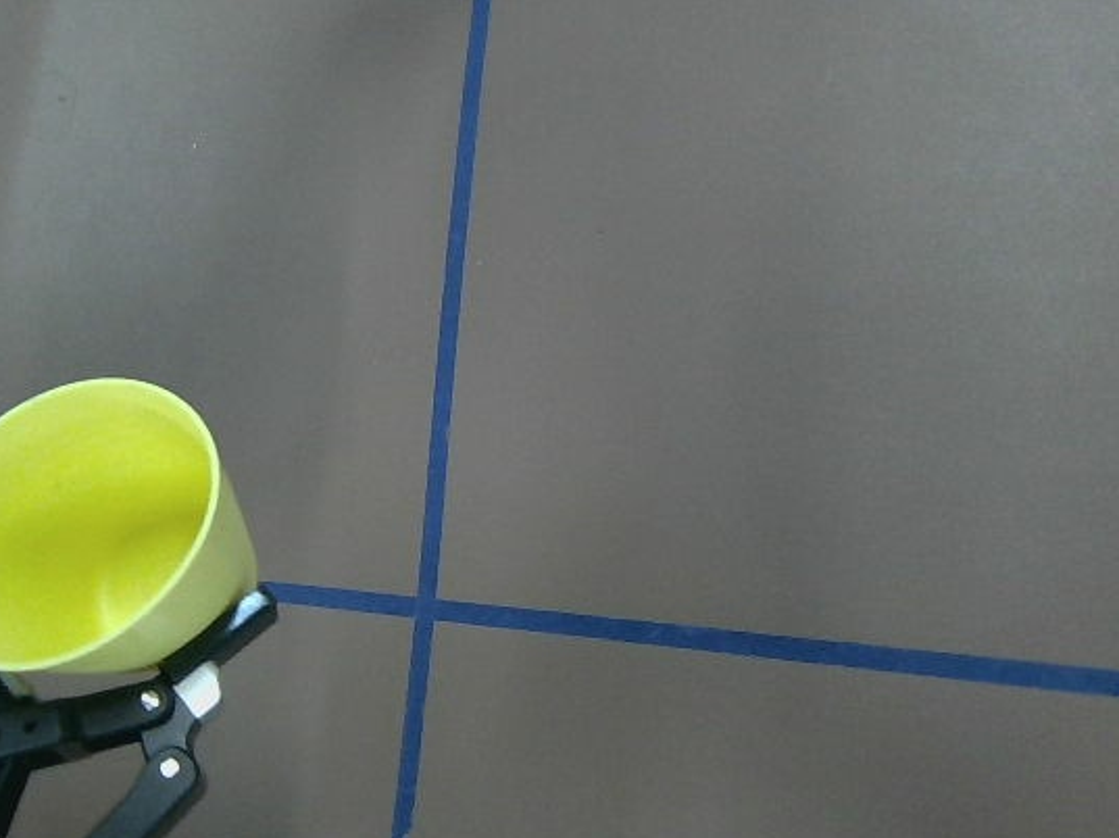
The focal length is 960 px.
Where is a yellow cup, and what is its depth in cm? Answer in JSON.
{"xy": [82, 540], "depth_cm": 29.2}
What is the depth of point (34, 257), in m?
0.580
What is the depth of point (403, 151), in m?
0.507
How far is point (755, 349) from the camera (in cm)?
42.7
